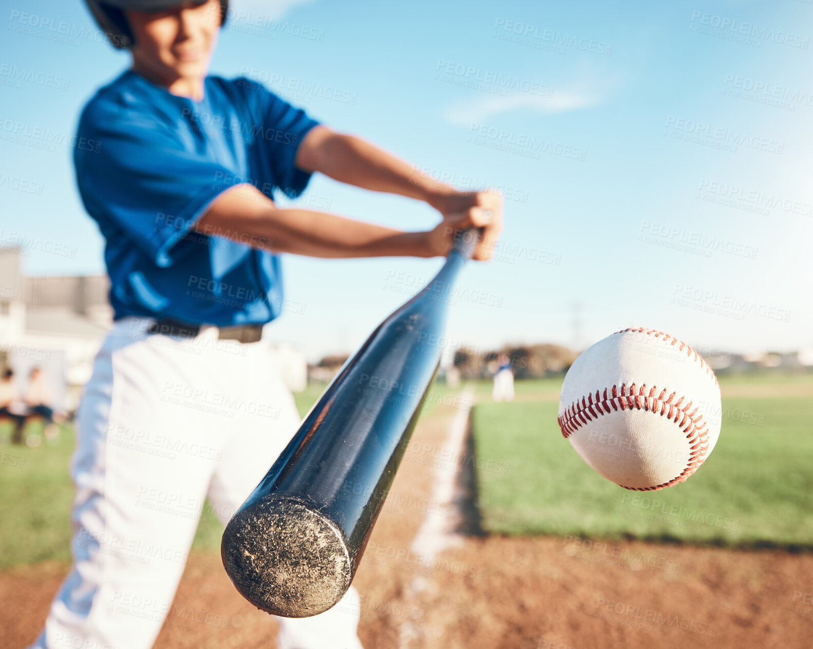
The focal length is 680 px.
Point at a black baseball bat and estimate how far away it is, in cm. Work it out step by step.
Pixel: (341, 463)
Endpoints: (259, 607), (474, 229)
Apparent size = √((474 − 259)² + (607 − 229)²) = 435 px
True size ≈ 44.6 cm
Distance from the camera = focal length × true size / apparent size = 680 × 44.6 / 435 = 69.7 cm
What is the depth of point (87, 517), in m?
1.031
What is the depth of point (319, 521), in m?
0.666
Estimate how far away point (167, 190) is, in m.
1.002
